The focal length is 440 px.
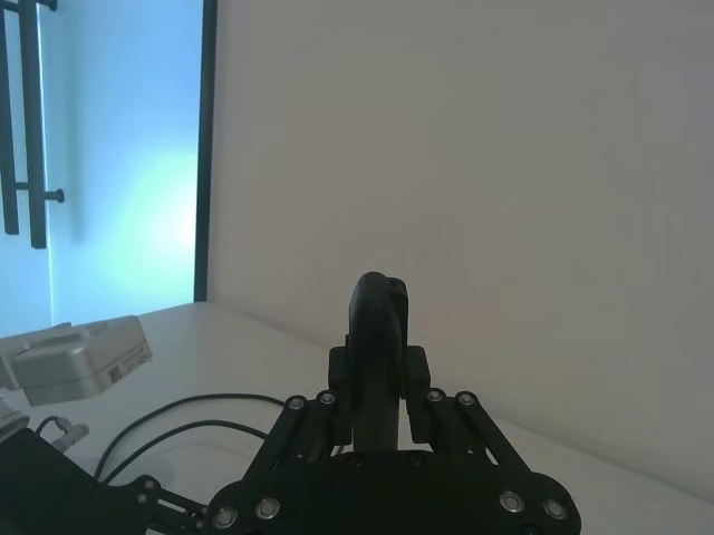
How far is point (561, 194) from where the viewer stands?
0.522m

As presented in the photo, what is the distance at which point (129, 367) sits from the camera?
0.703 ft

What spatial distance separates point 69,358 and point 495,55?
55.5 cm

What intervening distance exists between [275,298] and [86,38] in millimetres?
941

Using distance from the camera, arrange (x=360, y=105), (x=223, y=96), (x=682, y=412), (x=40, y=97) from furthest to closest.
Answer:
(x=40, y=97)
(x=223, y=96)
(x=360, y=105)
(x=682, y=412)

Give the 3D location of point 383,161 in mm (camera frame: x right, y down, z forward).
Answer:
(35, -157, 648)

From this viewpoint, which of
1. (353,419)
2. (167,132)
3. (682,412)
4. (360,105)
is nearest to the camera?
(353,419)

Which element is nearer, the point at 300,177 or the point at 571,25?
the point at 571,25

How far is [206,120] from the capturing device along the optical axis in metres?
0.833

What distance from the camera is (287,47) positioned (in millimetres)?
716

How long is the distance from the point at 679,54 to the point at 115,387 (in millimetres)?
730

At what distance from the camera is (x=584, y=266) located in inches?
20.43

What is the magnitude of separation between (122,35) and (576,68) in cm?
106.7

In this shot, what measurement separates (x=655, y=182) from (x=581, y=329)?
18.5cm

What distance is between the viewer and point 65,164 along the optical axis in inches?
51.72

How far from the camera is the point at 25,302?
144.8 cm

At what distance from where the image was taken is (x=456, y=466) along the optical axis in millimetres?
110

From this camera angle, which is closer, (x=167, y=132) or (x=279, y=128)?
(x=279, y=128)

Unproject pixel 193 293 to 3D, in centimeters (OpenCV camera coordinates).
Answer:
(-34.0, 5.4, 89.7)

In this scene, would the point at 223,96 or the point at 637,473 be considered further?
the point at 223,96

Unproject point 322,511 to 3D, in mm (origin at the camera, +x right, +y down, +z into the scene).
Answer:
(-8, 55, 98)

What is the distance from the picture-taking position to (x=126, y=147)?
1130 millimetres

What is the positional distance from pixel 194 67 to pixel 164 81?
0.366ft
